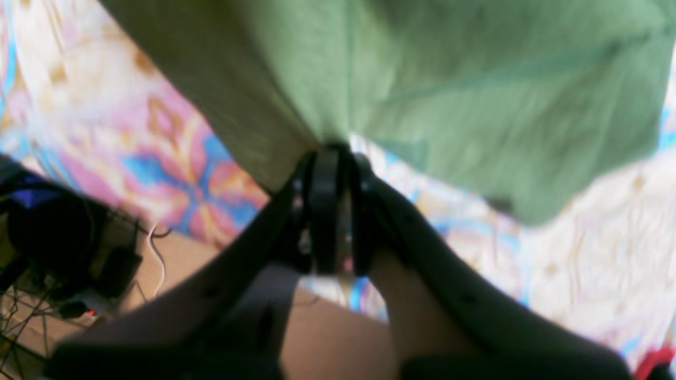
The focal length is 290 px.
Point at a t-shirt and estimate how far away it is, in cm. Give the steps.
Position in the image: (448, 79)
Opposite edges: (201, 112), (660, 112)
Size in the image = 660 - 201 = 459 px
Physical size ≈ 17.1 cm
Distance from the camera = focal length × physical size / size in the image = 290 × 17.1 / 459 = 10.8 cm
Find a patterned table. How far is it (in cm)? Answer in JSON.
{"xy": [184, 174], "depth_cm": 11.1}
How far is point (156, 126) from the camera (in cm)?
10.3
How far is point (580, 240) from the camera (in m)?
0.130
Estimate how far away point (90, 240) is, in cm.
85.1
